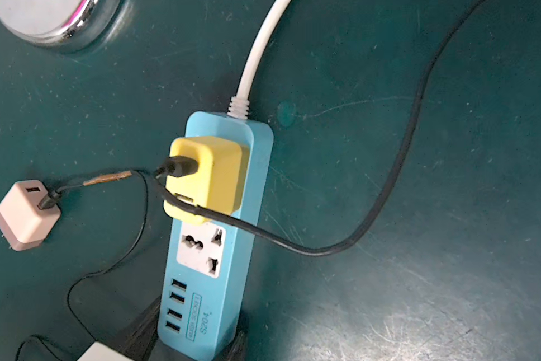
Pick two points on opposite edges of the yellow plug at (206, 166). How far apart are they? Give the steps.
True size ≈ 3.5 cm
Edges: (201, 205), (211, 137)
Size in the image = √((211 - 201)² + (205 - 137)²) = 69 px
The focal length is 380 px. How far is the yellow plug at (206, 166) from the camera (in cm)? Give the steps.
Depth = focal length × true size / size in the image = 380 × 3.5 / 69 = 19.3 cm
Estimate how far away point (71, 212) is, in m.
0.342
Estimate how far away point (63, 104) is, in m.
0.330
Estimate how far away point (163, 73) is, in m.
0.287
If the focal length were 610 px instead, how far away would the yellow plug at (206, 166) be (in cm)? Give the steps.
Depth = focal length × true size / size in the image = 610 × 3.5 / 69 = 30.9 cm
